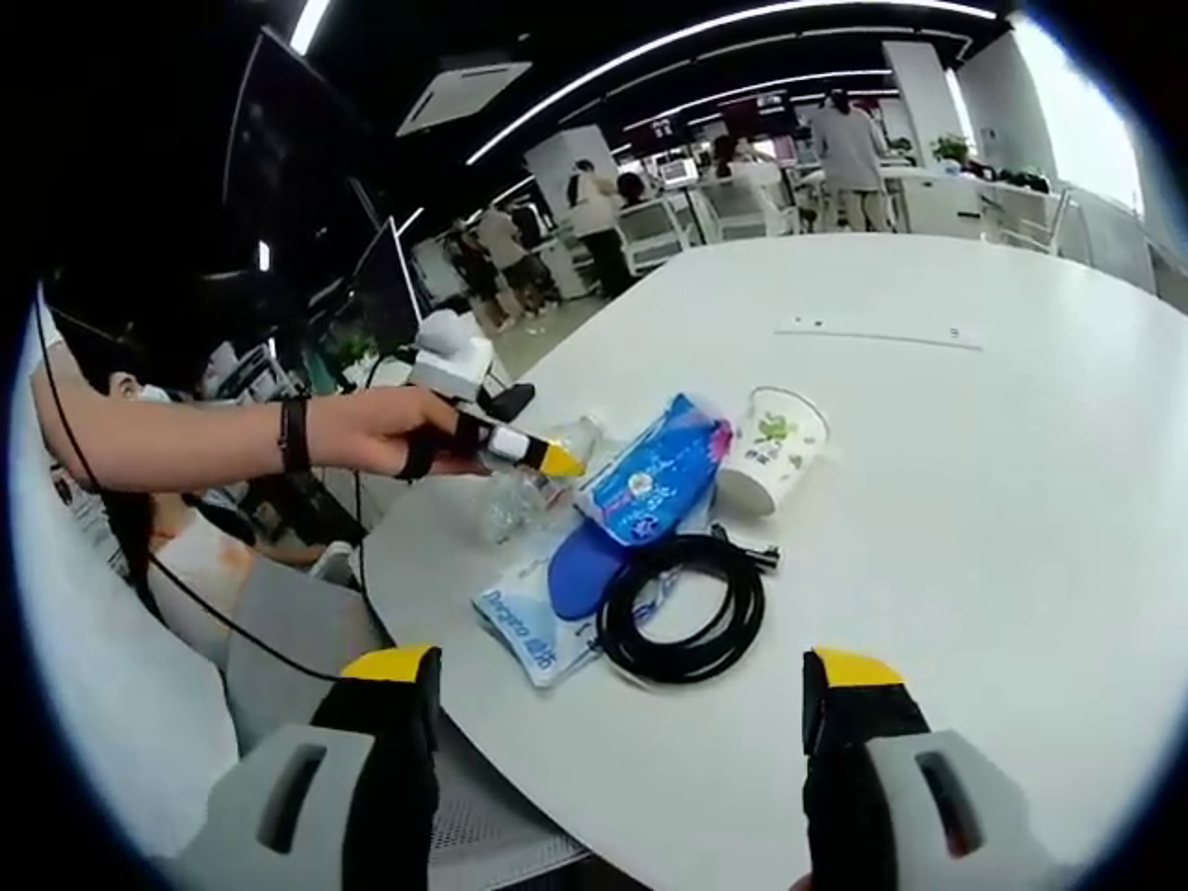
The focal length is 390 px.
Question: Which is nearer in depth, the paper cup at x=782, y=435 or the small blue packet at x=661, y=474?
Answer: The paper cup.

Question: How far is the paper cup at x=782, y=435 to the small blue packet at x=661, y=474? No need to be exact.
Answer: Approx. 0.10 meters.

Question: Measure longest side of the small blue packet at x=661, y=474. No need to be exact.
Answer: Approx. 0.13 meters.

